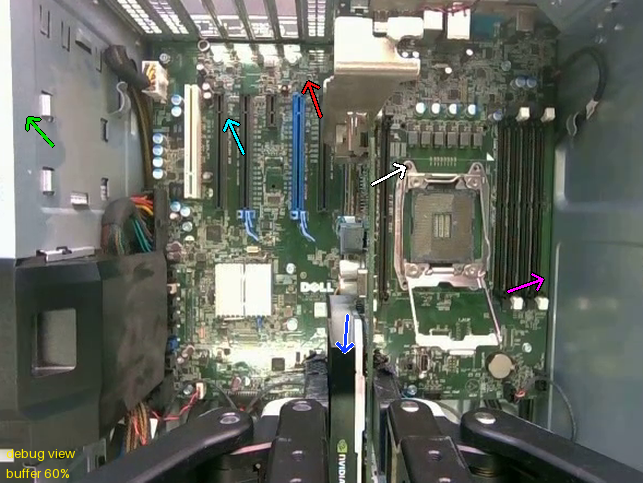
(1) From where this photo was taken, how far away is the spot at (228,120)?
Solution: Depth: 33.9 cm.
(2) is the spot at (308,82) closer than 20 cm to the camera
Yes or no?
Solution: no
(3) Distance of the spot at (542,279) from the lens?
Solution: The spot at (542,279) sits about 34.6 cm away.
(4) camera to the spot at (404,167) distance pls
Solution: That's 34.1 cm.
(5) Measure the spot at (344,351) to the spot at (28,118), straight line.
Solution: It comes to 19.1 cm.
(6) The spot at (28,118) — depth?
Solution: Close to 20.8 cm.
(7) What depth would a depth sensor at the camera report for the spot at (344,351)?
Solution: The spot at (344,351) sits about 13.4 cm away.
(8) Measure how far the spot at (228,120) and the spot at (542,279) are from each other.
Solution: approx 28.2 cm
